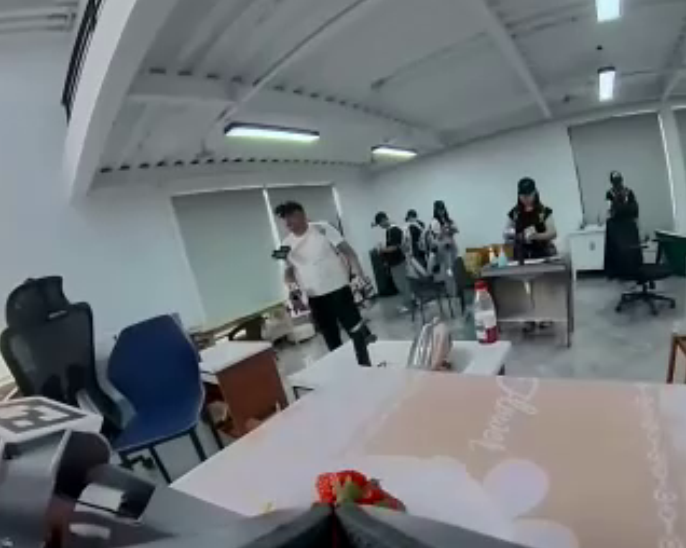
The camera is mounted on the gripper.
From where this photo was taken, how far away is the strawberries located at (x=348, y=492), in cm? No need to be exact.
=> 15 centimetres
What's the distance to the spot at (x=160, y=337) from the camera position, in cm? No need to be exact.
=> 136 centimetres
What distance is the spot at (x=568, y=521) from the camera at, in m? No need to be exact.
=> 0.17 metres
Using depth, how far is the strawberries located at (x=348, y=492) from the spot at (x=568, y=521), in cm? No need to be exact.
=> 19 centimetres
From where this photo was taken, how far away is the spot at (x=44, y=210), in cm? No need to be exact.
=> 297 centimetres
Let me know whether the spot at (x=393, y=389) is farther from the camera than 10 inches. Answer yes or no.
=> yes
